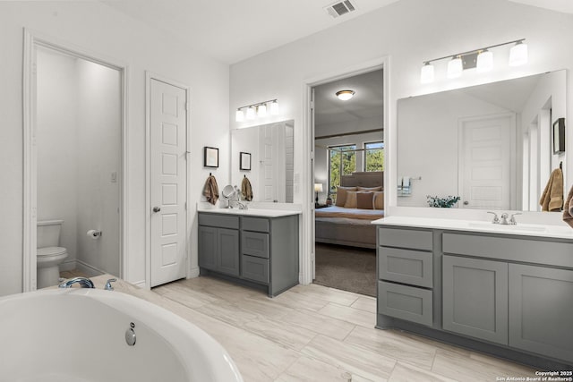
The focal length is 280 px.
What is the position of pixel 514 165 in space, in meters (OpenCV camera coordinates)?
(1.74, -0.20, 2.13)

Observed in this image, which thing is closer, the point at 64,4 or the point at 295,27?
the point at 64,4

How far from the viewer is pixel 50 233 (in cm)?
331

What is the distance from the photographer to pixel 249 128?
3762mm

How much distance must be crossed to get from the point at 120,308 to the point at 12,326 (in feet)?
1.82

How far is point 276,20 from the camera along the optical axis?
2924mm

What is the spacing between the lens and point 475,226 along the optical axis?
1.92 meters

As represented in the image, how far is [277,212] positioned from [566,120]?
8.20 ft

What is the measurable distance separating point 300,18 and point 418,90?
142 centimetres

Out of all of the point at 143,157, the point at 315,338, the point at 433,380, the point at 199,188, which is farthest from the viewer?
the point at 199,188

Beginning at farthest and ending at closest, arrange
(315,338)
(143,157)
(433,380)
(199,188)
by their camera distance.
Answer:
(199,188) > (143,157) > (315,338) > (433,380)

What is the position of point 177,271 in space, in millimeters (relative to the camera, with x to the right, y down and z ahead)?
(-1292, 957, 3324)

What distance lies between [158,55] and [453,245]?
342 cm

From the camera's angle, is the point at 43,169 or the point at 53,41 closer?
the point at 53,41

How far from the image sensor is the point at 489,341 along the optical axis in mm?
1771

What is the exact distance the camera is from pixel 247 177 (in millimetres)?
3777

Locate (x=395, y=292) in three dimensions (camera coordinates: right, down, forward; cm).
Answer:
(83, 78, 213)

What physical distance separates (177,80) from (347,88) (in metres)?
2.93

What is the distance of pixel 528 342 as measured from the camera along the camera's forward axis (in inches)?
65.2

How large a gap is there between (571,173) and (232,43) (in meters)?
3.41

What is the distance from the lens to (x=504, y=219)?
206 centimetres

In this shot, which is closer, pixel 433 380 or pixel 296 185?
pixel 433 380

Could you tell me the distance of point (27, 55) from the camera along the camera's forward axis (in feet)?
7.24
